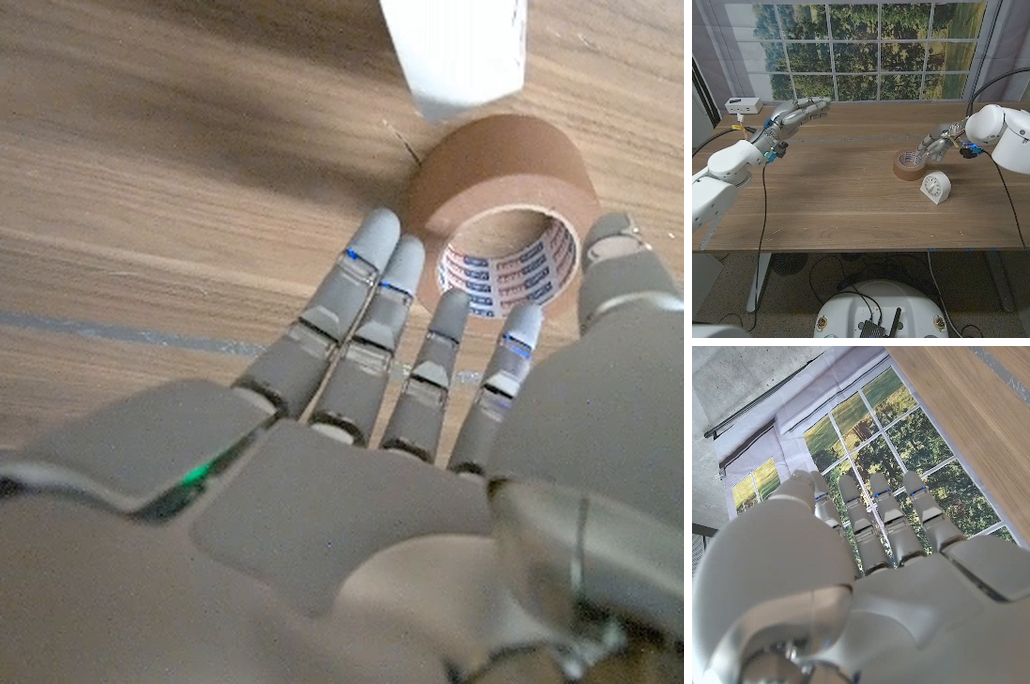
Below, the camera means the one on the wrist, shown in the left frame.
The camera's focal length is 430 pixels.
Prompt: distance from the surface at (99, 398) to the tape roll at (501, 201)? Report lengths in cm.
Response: About 42.4 cm, straight-line.

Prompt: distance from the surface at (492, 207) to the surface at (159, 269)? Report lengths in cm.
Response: About 23.2 cm, straight-line.

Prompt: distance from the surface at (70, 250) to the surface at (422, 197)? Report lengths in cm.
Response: About 23.6 cm, straight-line.

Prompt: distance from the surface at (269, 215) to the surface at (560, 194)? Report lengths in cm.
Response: About 17.3 cm, straight-line.

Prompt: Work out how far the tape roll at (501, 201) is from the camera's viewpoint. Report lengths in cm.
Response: 20.0 cm, roughly.

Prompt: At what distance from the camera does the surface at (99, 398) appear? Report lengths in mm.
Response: Looks like 474 mm.

